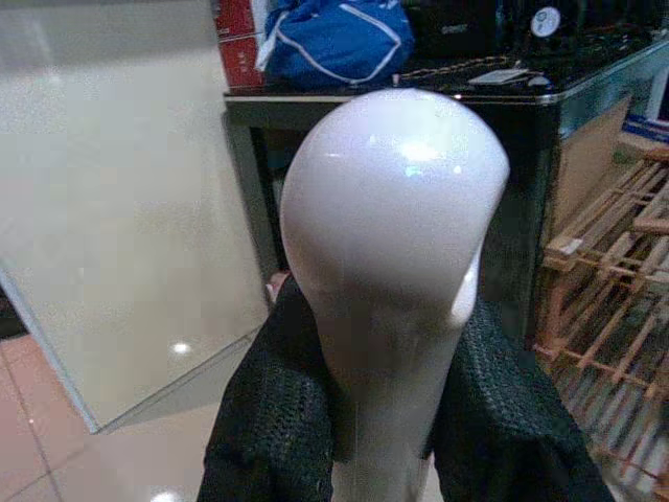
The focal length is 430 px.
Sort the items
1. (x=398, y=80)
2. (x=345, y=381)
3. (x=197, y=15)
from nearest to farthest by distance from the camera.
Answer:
(x=345, y=381) → (x=398, y=80) → (x=197, y=15)

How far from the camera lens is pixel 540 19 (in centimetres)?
76.9

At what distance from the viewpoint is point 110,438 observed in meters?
0.942

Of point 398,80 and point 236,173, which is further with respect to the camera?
point 236,173

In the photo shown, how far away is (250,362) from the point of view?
64mm

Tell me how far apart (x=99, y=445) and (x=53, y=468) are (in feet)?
0.299

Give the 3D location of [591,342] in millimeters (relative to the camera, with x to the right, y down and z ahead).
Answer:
(420, 153, 703)

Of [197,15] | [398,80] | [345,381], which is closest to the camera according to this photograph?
[345,381]

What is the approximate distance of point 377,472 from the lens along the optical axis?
0.074 m

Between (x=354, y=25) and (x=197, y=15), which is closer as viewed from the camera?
(x=354, y=25)

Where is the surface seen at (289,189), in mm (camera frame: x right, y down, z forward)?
(-7, -9, 61)

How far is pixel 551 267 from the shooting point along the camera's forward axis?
0.627 metres

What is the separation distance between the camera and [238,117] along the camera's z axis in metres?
0.913

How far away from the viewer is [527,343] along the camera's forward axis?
0.688 m

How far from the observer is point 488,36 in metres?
0.887

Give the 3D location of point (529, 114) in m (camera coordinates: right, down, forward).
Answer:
(0.236, -0.169, 0.524)

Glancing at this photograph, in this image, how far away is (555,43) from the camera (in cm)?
77.3

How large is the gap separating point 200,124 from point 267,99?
0.220 metres

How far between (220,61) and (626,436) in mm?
1115

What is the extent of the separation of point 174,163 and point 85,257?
270 millimetres

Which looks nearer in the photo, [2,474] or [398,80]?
[398,80]

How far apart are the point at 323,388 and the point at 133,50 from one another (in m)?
0.971

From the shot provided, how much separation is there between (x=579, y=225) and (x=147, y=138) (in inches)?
33.14
